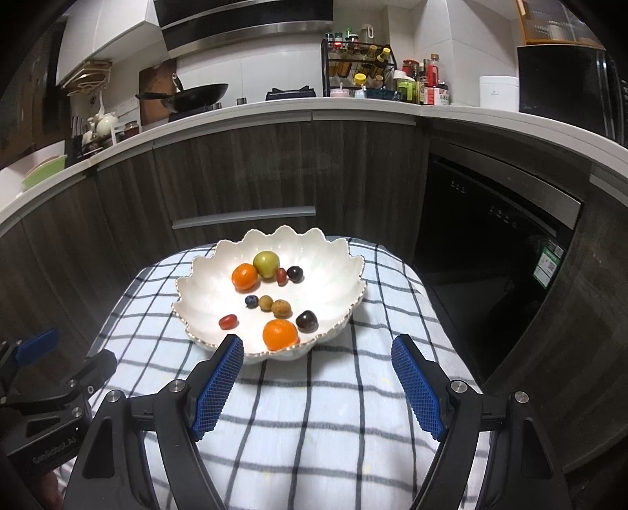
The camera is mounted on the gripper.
Which is closer: the white scalloped bowl at pixel column 219, row 270, the blue-checked cloth at pixel column 314, row 412?
A) the blue-checked cloth B) the white scalloped bowl
A) the blue-checked cloth
I need to know: is the green round fruit at pixel column 266, row 263 nearer the camera than the point at column 445, row 82 is?
A) Yes B) No
A) Yes
Range to the white counter at pixel column 353, row 103?
A) 43.7 in B) 24.1 in
B) 24.1 in
Depth order question: does the dishwasher at pixel column 490, row 234 come after the blueberry at pixel column 251, row 301 going away from the camera?
A) No B) Yes
B) Yes
Give me the range from the camera to the point at column 276, row 112.
A) 25.1 in B) 6.4 in C) 12.7 in
A) 25.1 in
How far is the point at column 360, row 429 from me, looking through this camera?
A) 8.2 in B) 16.2 in
A) 8.2 in
What's the length of the vector from the dishwasher at pixel column 490, row 234 to the green round fruit at pixel column 266, row 263?
A) 32.3 in B) 19.7 in C) 53.0 in
B) 19.7 in
From this vantage point, how far off is the point at column 180, row 280?
A) 28.1 in B) 61.5 in C) 134.5 in D) 12.9 in
D) 12.9 in
